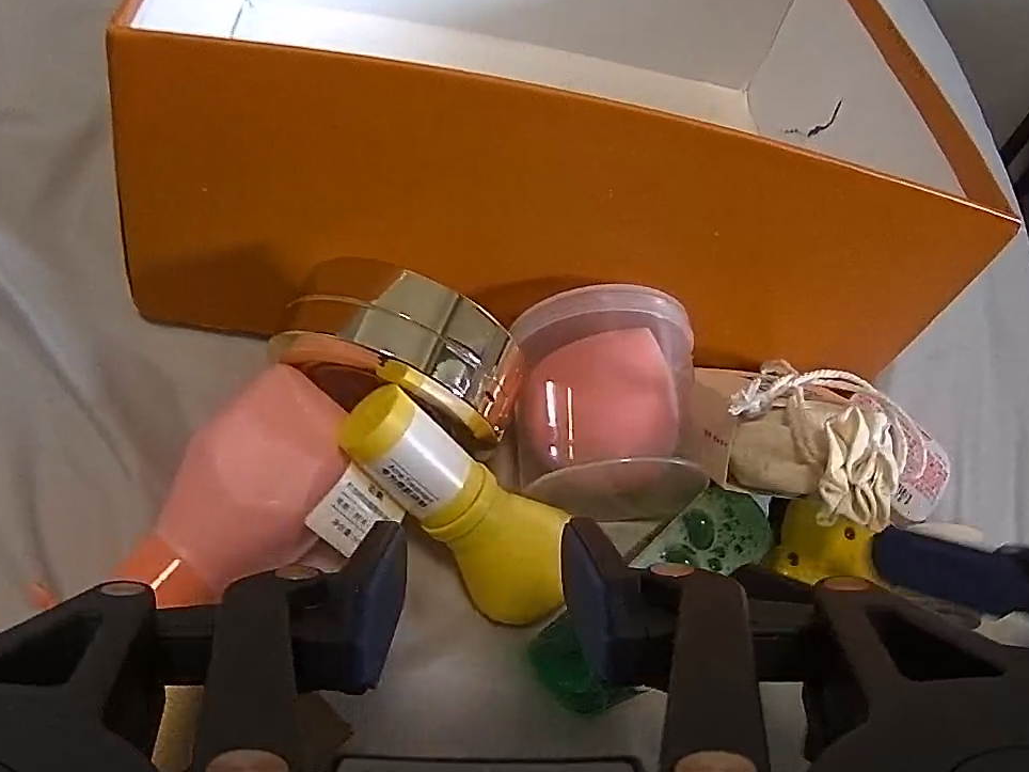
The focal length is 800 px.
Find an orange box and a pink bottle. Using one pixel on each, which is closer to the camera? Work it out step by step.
Orange box: pixel (643, 14), depth ≈ 40.5 cm
Pink bottle: pixel (264, 462), depth ≈ 20.9 cm
Compare the depths: 20.9 < 40.5
Answer: pink bottle
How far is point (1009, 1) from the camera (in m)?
0.866
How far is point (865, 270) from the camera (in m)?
0.252
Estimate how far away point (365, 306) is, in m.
0.211
